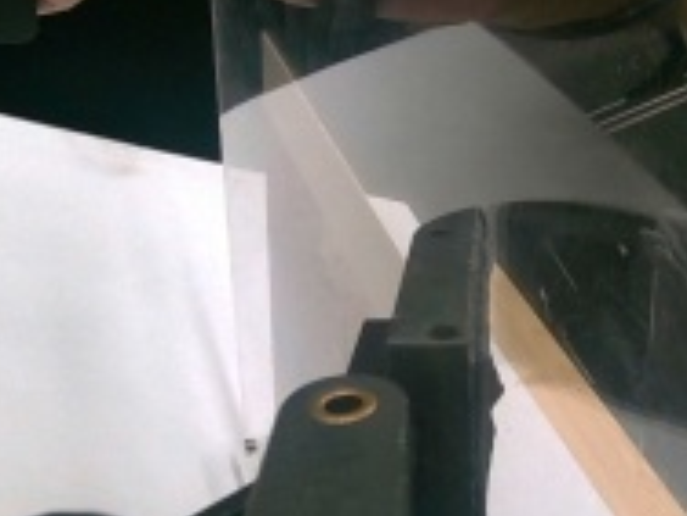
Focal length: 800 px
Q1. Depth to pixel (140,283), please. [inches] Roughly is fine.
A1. Looks like 20 in.

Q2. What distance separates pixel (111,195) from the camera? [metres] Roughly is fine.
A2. 0.57 m or so.

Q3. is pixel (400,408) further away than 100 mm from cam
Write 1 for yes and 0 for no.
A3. 0

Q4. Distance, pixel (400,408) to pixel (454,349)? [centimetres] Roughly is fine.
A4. Close to 1 cm.

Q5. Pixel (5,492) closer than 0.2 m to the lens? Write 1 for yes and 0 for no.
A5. 0

